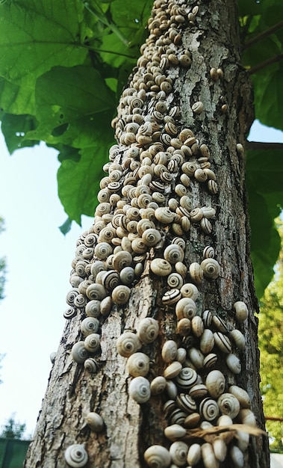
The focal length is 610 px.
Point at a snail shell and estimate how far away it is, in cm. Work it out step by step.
Pixel: (140, 389)
Edges: (138, 376), (141, 403)
Apparent span = sqrt((141 - 138)**2 + (403 - 376)**2) = 27 px
Physical span ~ 1.7 cm
Depth = focal length * physical span / apparent span = 610 * 1.7 / 27 = 38.4 cm
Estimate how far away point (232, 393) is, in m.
0.394
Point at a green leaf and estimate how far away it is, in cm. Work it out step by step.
Pixel: (73, 107)
Edges: (47, 141), (98, 72)
Apparent span = sqrt((98 - 47)**2 + (141 - 72)**2) = 86 px
Physical span ~ 9.3 cm
Depth = focal length * physical span / apparent span = 610 * 9.3 / 86 = 66.0 cm
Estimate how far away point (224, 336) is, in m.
0.407
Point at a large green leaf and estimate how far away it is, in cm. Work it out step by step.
Pixel: (81, 182)
Edges: (71, 219), (91, 146)
Apparent span = sqrt((91 - 71)**2 + (219 - 146)**2) = 76 px
Physical span ~ 8.8 cm
Depth = focal length * physical span / apparent span = 610 * 8.8 / 76 = 70.6 cm
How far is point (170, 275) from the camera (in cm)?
41.7
